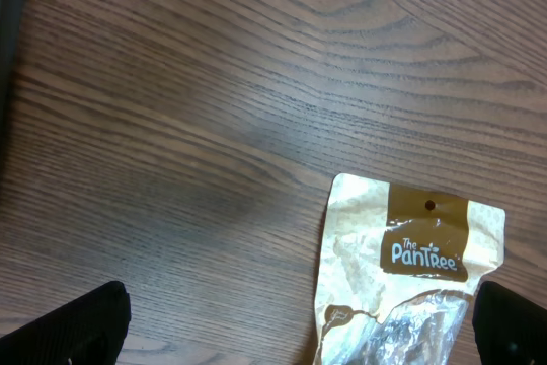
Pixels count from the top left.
1. is the gripper right of the snack pouch near <412, 239>
(Y/N)
N
2. Determine if the end effector, advanced 8.3 inches along its pointing direction, would still be short of the snack pouch near <412, 239>. (Y/N)
N
